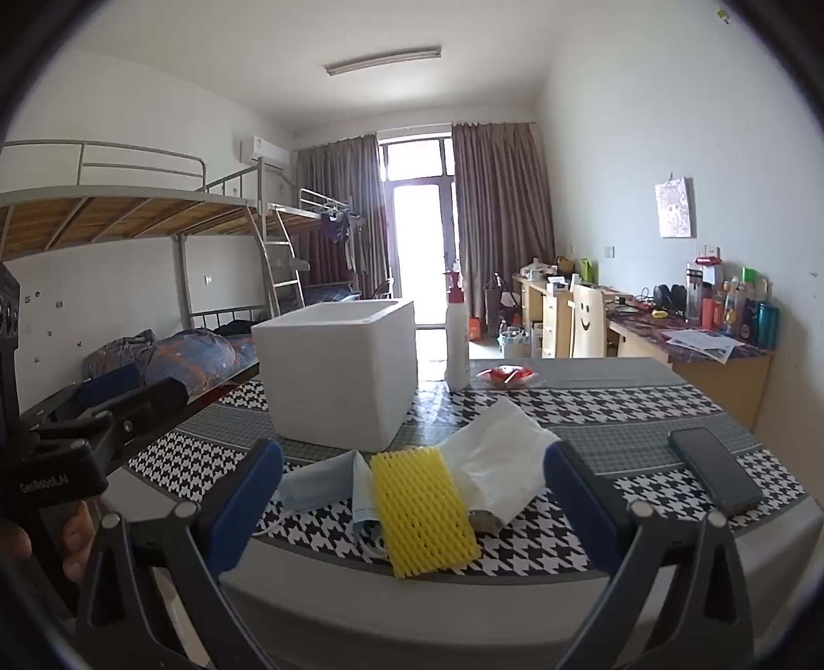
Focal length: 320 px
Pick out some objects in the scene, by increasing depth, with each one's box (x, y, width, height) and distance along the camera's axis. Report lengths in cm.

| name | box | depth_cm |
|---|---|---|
| yellow foam net | [370, 447, 111, 131] | 22.1 |
| white tissue | [439, 397, 120, 134] | 26.9 |
| blue face mask | [274, 451, 112, 107] | 28.6 |
| white foam box | [252, 299, 165, 154] | 34.4 |
| white pump bottle | [445, 271, 25, 120] | 52.2 |
| white chair | [572, 286, 35, 72] | 115.9 |
| wooden desk | [512, 275, 120, 83] | 182.0 |
| white air conditioner | [241, 137, 49, 33] | 267.6 |
| brown curtain | [452, 124, 102, 196] | 349.3 |
| brown curtain | [297, 135, 92, 162] | 367.0 |

